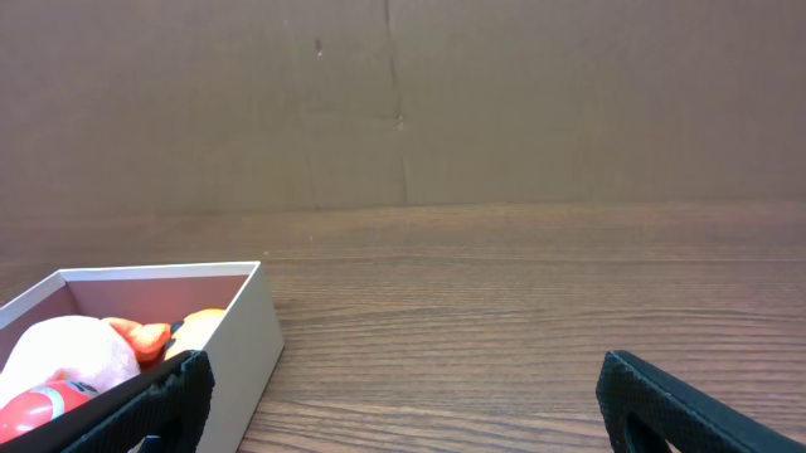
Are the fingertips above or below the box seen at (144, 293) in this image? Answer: The fingertips appear below the box seen at (144, 293) in the image.
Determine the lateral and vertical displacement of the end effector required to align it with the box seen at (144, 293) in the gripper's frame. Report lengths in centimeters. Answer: It's 23.3 centimeters to the left and 13.8 centimeters down.
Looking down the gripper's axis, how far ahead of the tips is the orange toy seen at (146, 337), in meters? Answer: Approx. 0.201 meters.
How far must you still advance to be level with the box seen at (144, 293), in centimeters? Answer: 23.5 centimeters more.
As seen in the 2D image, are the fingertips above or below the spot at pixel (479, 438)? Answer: The fingertips appear above the spot at pixel (479, 438) in the 2D image.
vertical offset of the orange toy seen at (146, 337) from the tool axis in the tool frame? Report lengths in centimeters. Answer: Move the gripper 16.0 centimeters down.
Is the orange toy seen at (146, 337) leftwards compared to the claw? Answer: Yep
